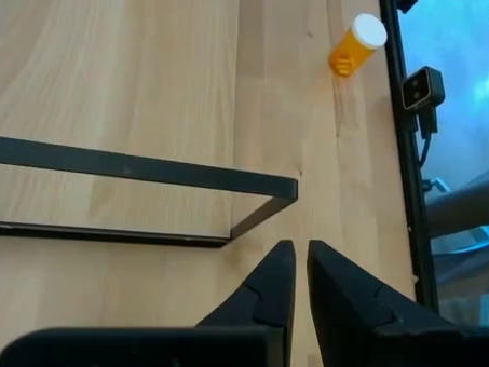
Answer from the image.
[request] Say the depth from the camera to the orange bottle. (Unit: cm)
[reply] Around 40.1 cm.
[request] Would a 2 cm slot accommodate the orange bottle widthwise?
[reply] No.
